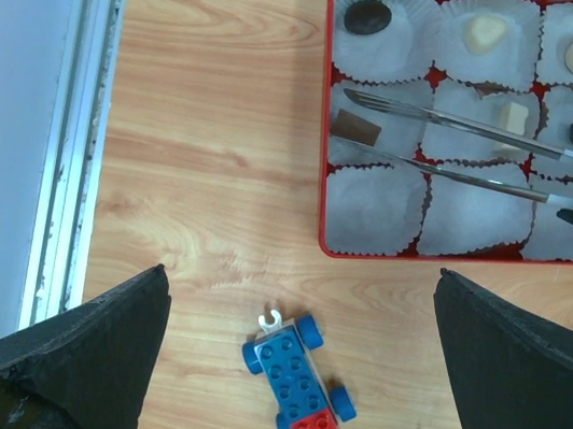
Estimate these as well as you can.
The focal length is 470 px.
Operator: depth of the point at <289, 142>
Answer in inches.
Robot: Depth: 15.0 in.
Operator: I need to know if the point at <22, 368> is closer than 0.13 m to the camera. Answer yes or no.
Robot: Yes
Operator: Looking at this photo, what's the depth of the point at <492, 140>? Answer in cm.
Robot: 35.4 cm, roughly.
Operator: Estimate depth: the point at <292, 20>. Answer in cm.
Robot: Estimated at 37.9 cm.
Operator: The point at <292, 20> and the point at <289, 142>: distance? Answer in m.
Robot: Around 0.099 m.
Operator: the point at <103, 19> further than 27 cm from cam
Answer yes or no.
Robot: Yes
